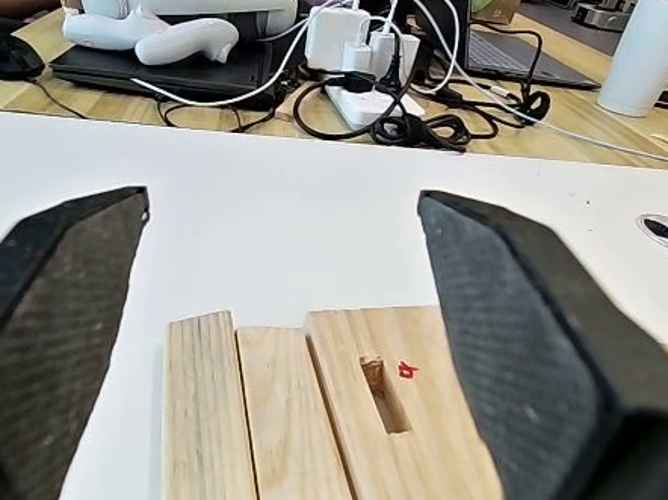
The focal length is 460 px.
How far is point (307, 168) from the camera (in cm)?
42.4
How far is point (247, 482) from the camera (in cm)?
17.4
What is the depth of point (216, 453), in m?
0.181
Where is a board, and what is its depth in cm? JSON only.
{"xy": [407, 449], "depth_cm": 18.8}
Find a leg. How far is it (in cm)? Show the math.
Pixel: (201, 432)
Edges: (163, 425), (245, 425)
Apparent size = 245 - 163 = 82 px
Real size ≈ 3.3 cm
Distance from the camera = focal length × real size / apparent size = 460 × 3.3 / 82 = 18.5 cm
